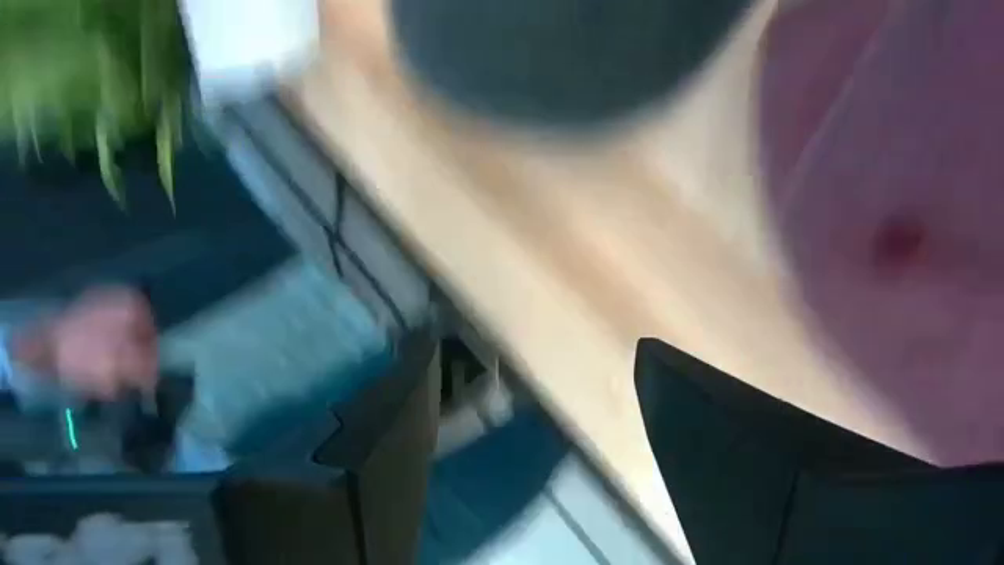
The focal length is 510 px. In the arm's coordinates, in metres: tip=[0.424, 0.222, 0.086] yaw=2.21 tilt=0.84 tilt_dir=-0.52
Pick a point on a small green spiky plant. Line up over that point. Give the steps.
Small green spiky plant: pixel (96, 61)
Where the gripper would land: (736, 221)
Gap right in the picture ≈ -0.199 m
Gap up in the picture ≈ 0.031 m
Picture right, in the arm's axes = (cos(yaw), sin(yaw)) = (cos(2.21), sin(2.21)) = (-0.597, 0.803)
Picture up, in the arm's axes = (-sin(yaw), cos(yaw)) = (-0.803, -0.597)
Move = gap right × picture right + gap up × picture up = -0.199 × (-0.597, 0.803) + 0.031 × (-0.803, -0.597) = (0.094, -0.178) m
Target = tip + move = (0.424, 0.222) + (0.094, -0.178) = (0.518, 0.044) m
Length of the move = √(0.094² + (-0.178)²) = 0.201 m
Lined up already (within 0.02 m)? 0.201 ≥ 0.02, so no
